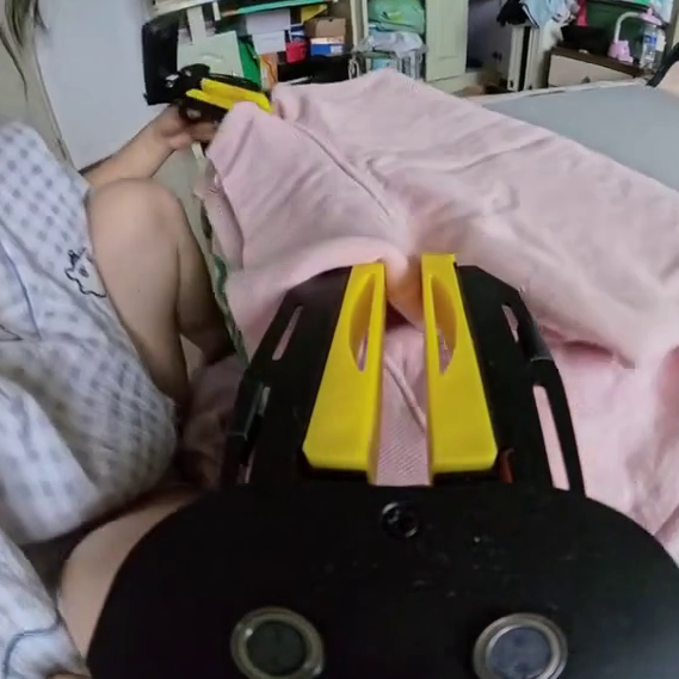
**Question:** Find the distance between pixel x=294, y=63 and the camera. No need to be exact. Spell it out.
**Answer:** One hundred seventy-seven centimetres

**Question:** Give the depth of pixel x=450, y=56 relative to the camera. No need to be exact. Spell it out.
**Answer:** One hundred seventy-three centimetres

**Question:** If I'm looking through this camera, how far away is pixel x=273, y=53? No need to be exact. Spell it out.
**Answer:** One hundred sixty-four centimetres

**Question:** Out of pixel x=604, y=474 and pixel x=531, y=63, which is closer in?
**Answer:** Pixel x=604, y=474

